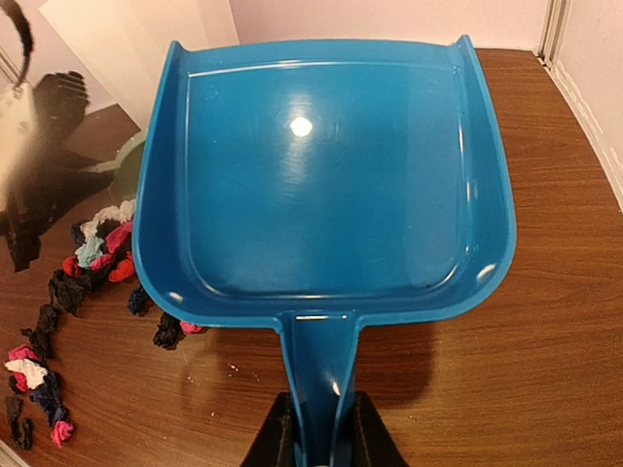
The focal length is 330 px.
Query: Determine whether the spot at pixel column 392, row 166 is located at a distance greater than 30 cm from the camera.
Options: No | Yes
Result: No
Query: Depth to the spot at pixel column 152, row 434, please.
Options: 14.1 cm | 46.1 cm | 25.5 cm | 7.8 cm
Result: 25.5 cm
Query: Give me the range from the camera to the dustpan seen at column 326, row 186.
Options: 20.6 cm | 5.9 cm | 11.0 cm
Result: 11.0 cm
Query: From the camera, how far is the spot at pixel column 411, row 405?
Options: 46.1 cm | 6.0 cm | 11.9 cm | 23.4 cm
Result: 23.4 cm
Query: Camera-to-spot at pixel column 498, row 246 range?
Options: 14.2 cm | 5.4 cm | 8.7 cm
Result: 8.7 cm
Query: Compare the depth of the spot at pixel column 56, row 49 and the spot at pixel column 318, row 102; which is closer to the camera?
Options: the spot at pixel column 56, row 49 | the spot at pixel column 318, row 102
Result: the spot at pixel column 318, row 102
